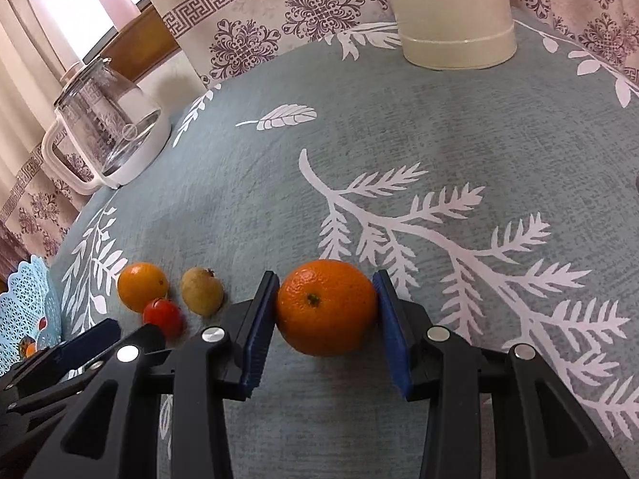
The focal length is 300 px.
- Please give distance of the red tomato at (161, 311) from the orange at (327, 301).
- 4.7 inches
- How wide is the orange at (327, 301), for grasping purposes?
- 1.5 inches
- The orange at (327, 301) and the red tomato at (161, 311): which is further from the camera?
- the red tomato
